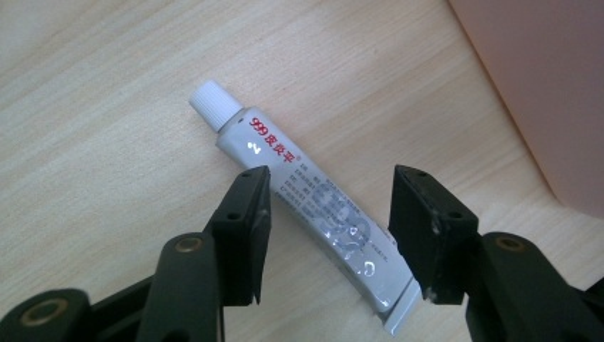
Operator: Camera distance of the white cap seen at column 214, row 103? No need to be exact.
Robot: 12cm
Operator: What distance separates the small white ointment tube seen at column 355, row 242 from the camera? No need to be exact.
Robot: 13cm
